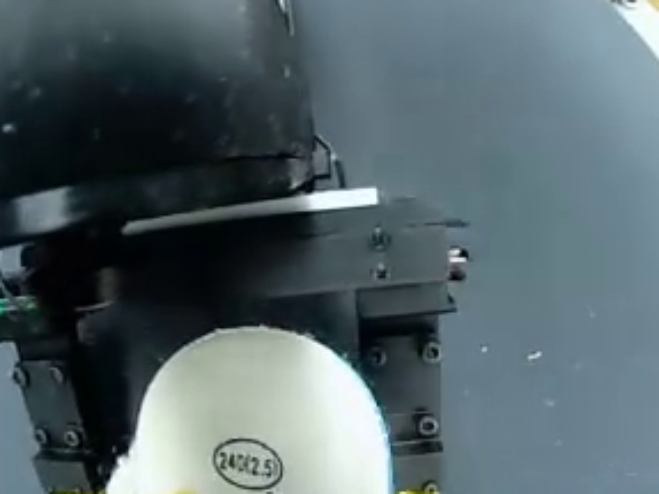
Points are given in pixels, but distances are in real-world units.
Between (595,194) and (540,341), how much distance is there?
75 millimetres

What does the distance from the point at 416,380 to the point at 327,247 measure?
0.042 m

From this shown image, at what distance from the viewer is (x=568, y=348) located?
0.162m

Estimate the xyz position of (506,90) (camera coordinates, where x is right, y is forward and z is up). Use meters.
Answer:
(0.083, 0.212, 0.076)

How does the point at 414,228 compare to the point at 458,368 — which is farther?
the point at 458,368

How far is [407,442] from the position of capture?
4.55 inches

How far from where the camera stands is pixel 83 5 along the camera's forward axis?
35 mm

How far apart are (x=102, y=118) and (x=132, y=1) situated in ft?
0.037

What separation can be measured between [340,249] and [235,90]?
0.057 meters

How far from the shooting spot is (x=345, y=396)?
93 millimetres

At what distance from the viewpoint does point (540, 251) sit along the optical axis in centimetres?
17.8

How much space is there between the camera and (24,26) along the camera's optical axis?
32 mm

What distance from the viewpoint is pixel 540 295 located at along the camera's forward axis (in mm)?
170

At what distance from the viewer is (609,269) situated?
174 millimetres

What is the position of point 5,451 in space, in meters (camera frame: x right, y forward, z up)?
(-0.128, 0.148, -0.076)

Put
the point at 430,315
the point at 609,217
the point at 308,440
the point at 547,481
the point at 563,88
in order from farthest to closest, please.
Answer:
the point at 563,88 → the point at 609,217 → the point at 547,481 → the point at 430,315 → the point at 308,440

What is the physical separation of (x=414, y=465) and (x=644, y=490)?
4.20 inches

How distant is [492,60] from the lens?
221 mm

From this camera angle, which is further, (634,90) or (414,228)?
(634,90)

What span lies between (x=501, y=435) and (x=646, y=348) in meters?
0.073

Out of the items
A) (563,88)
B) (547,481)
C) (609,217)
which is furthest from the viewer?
(563,88)

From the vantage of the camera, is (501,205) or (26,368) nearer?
(26,368)

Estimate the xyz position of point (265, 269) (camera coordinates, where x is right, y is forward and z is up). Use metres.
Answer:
(-0.013, 0.100, -0.005)
